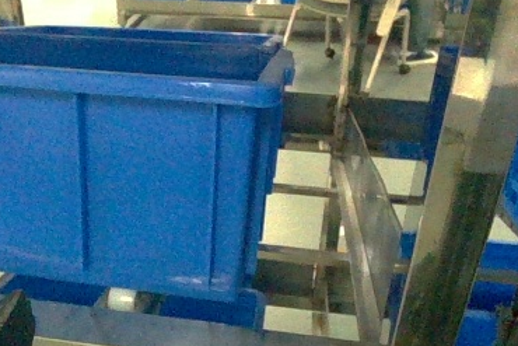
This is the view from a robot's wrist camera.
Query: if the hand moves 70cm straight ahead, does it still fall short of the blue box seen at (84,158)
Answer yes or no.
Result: no
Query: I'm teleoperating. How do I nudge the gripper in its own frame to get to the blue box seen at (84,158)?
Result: It's 0.109m left, 0.125m down and 0.295m forward in the gripper's frame.
